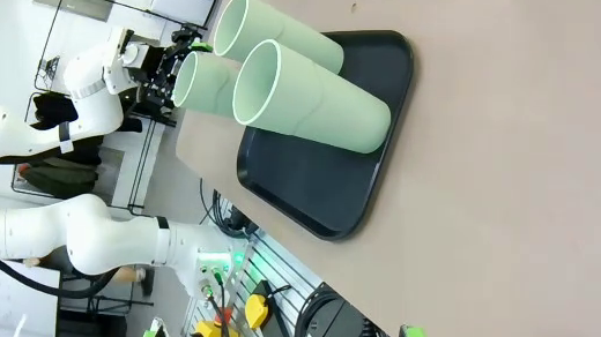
Q1. If I'm looking through this camera, how far away is the tray cup seen at 287,95?
A1. Maybe 35.1 cm.

Q2. gripper aperture needed for the tray cup seen at 287,95?
A2. My estimate is 7.0 cm.

Q3. Using depth, how far is the tray cup seen at 287,95 from the black tray seen at 318,184?
A3. Estimated: 19.0 cm.

Q4. distance from camera to the black tray?
A4. Around 52.4 cm.

